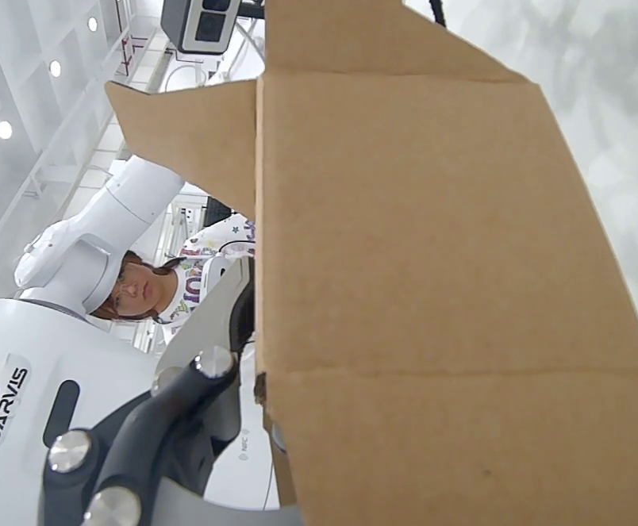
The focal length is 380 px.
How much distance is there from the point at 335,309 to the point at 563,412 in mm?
43

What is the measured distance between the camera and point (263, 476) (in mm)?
462

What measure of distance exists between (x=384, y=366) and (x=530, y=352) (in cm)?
2.8

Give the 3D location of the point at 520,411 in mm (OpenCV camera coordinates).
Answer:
(34, 25, 67)

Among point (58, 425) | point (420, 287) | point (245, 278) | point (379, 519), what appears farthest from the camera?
point (58, 425)

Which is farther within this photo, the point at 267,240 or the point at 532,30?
the point at 532,30

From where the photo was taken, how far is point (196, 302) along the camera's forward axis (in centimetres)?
98.5

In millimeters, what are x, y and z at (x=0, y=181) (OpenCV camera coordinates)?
(-4053, -1050, 4255)

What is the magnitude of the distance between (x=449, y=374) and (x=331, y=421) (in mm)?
23

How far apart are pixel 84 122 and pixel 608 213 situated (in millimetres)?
6880

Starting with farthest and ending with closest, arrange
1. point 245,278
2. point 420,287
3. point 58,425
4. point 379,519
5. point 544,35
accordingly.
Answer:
point 58,425, point 544,35, point 245,278, point 420,287, point 379,519

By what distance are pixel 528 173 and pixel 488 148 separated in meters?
0.011

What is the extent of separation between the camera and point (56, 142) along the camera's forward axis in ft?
16.438

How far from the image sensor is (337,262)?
7.7cm

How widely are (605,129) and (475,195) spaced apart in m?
0.208

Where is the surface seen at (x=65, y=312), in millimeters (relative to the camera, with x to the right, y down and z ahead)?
(-327, 63, 453)

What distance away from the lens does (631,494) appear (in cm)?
6.1

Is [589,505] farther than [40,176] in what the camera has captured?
No

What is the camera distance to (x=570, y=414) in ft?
0.222

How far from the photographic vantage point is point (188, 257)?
103.0 centimetres

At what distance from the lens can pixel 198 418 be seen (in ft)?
0.241

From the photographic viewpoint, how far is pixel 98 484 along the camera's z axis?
5.7 centimetres
